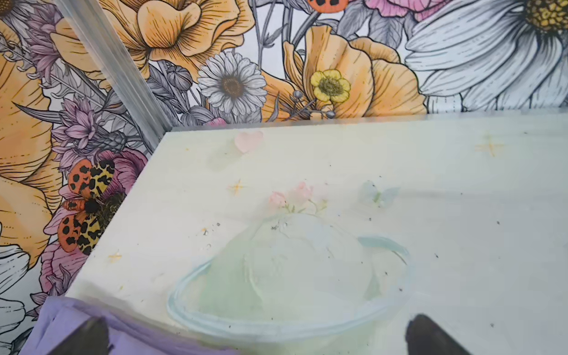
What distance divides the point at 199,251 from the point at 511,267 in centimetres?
33.2

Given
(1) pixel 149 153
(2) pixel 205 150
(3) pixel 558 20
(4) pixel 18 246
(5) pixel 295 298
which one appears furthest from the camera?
(1) pixel 149 153

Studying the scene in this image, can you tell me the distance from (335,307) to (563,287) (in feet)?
0.630

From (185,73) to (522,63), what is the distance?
19.17 inches

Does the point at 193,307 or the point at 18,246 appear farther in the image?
the point at 18,246

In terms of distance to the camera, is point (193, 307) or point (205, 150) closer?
point (193, 307)

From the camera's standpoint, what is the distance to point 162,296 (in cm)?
36.9

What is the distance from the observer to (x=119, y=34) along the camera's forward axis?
494mm

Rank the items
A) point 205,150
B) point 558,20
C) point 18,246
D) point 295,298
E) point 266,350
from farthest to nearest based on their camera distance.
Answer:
point 205,150 > point 18,246 > point 558,20 > point 295,298 > point 266,350

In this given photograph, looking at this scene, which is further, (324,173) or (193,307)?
(324,173)

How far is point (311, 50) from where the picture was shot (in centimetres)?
44.6

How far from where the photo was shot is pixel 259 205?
0.421 meters

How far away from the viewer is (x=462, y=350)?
82 mm

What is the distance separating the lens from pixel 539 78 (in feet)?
1.346

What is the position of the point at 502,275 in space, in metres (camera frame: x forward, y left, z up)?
(0.306, -0.198, -0.083)

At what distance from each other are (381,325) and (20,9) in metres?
0.566

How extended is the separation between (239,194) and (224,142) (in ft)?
0.399

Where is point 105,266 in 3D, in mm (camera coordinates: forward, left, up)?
(418, 251, -116)

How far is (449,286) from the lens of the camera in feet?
1.017

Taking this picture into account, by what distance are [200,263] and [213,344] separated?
0.093 m

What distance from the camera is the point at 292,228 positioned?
1.272 feet

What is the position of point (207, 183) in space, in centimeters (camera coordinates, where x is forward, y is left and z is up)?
(47.3, 12.2, -0.7)

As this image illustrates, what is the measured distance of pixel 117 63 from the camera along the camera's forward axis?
1.676 ft
